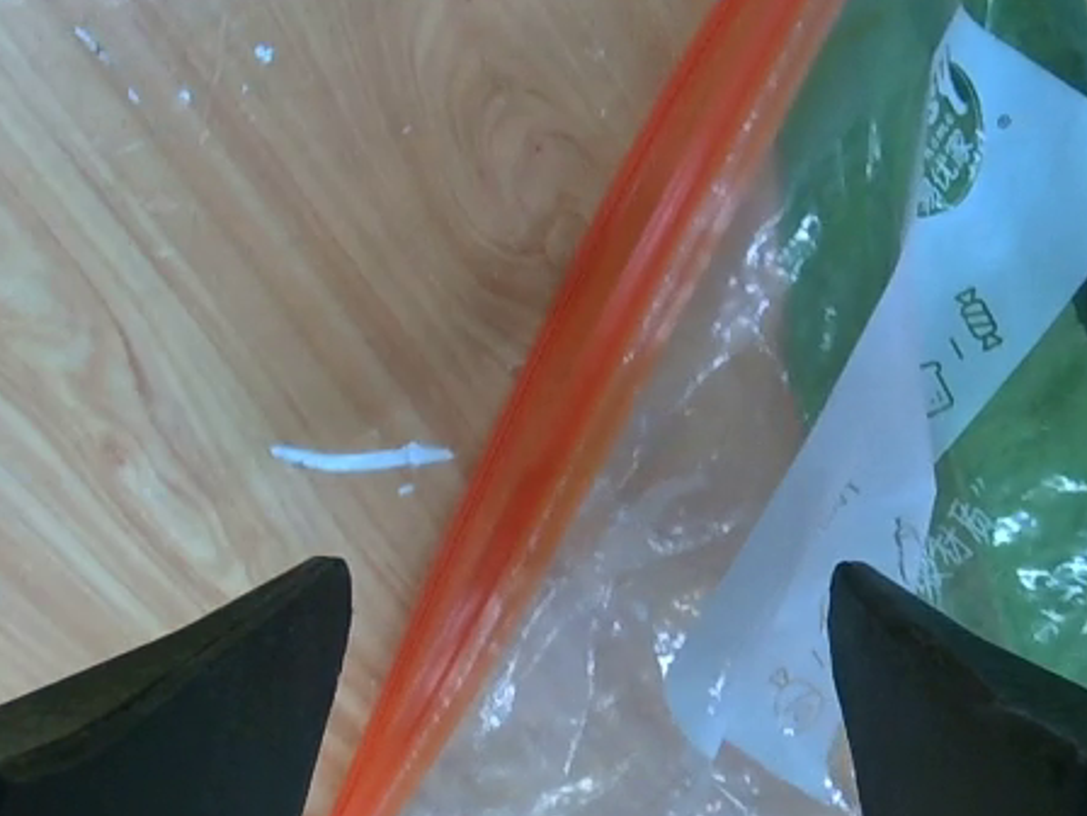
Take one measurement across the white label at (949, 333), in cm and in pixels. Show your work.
Actual span ≈ 12.9 cm
Endpoints: (762, 762), (1059, 81)
Span in pixels = √((1059 - 762)² + (762 - 81)²) = 743 px
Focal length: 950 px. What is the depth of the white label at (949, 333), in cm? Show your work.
Distance from the camera = focal length × actual span / span in pixels = 950 × 12.9 / 743 = 16.5 cm
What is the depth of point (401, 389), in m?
0.181
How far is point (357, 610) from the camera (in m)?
0.199
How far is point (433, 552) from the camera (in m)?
0.197
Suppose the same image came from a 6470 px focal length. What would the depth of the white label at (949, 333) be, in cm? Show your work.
Distance from the camera = focal length × actual span / span in pixels = 6470 × 12.9 / 743 = 112.3 cm
